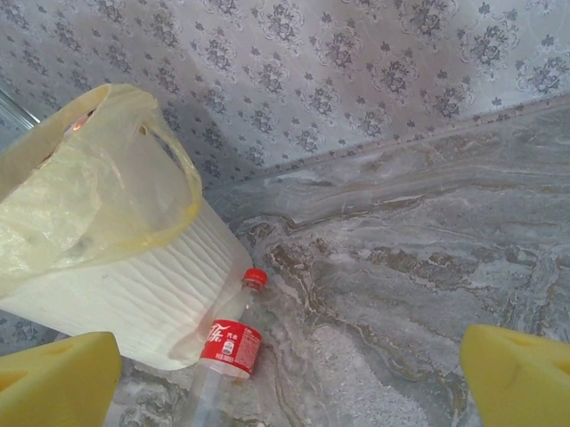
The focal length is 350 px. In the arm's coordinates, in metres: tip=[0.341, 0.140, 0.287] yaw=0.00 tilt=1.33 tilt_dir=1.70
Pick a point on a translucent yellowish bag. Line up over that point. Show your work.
Translucent yellowish bag: pixel (82, 205)
Spot straight below the gripper: below the picture
Gap right in the picture: about -0.186 m
Gap up in the picture: about 0.169 m
Picture right, in the arm's axes = (cos(yaw), sin(yaw)) = (cos(0.00), sin(0.00)) = (1.000, 0.000)
Picture up, in the arm's axes = (-sin(yaw), cos(yaw)) = (0.000, 1.000)
Move = gap right * picture right + gap up * picture up = -0.186 * (1.000, 0.000) + 0.169 * (0.000, 1.000) = (-0.186, 0.169) m
Goal = tip + move = (0.341, 0.140) + (-0.186, 0.169) = (0.155, 0.309) m
Distance to move = sqrt((-0.186)^2 + 0.169^2) = 0.251 m
Lined up already (within 0.02 m)? 0.251 >= 0.02, so no
